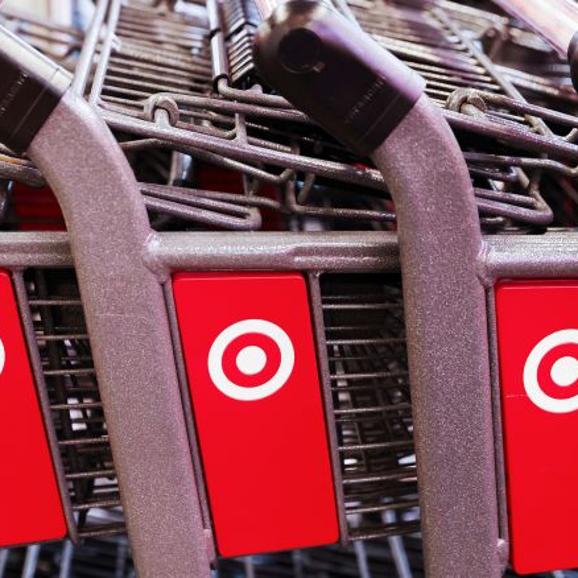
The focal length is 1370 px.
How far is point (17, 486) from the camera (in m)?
1.111
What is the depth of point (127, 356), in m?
1.043
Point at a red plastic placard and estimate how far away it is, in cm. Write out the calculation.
Pixel: (565, 422)
Opposite edges: (560, 280), (573, 565)
Apparent size = √((573 − 560)² + (565 − 280)²) = 285 px
Real size ≈ 22.5 cm
Depth = focal length × real size / apparent size = 1370 × 22.5 / 285 = 108.2 cm
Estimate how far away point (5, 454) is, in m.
1.100
